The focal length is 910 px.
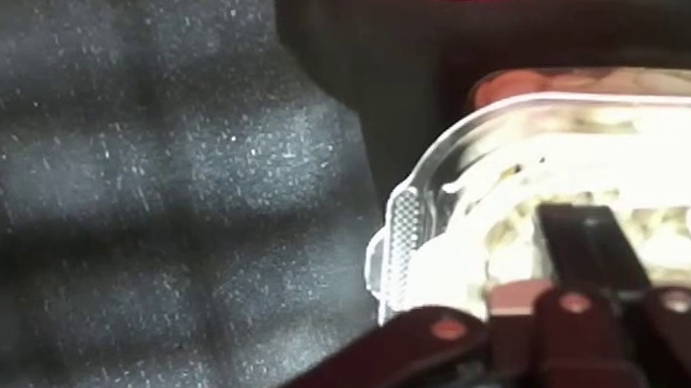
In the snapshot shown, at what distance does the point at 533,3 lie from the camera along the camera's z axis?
0.235 metres

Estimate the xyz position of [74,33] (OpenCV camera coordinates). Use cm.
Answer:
(-6.8, -4.1, 23.5)

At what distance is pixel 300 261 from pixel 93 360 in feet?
0.245

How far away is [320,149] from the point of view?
0.843 ft

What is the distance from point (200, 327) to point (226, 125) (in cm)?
7.3

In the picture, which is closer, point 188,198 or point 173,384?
point 188,198

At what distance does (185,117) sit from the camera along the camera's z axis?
0.250m

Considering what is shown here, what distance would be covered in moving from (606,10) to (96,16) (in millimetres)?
133

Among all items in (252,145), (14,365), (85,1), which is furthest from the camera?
(14,365)

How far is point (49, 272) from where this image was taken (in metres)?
0.276

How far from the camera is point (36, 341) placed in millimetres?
290

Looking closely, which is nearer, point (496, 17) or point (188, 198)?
point (496, 17)

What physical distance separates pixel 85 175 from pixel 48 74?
32 millimetres

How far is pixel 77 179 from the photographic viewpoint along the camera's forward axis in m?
0.259

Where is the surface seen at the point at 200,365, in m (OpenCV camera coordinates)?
(-0.046, 0.055, 0.299)

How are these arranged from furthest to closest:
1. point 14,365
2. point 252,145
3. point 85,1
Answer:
point 14,365 > point 252,145 > point 85,1

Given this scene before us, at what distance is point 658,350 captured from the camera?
11.8 cm

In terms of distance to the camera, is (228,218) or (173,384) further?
(173,384)

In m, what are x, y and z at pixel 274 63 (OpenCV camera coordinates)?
(-0.019, -0.035, 0.242)

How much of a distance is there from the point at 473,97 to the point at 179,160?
8.4cm

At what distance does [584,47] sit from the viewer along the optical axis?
9.57 inches

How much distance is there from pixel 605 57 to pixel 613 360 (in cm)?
15.6

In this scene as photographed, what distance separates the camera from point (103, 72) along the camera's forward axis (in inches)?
9.51
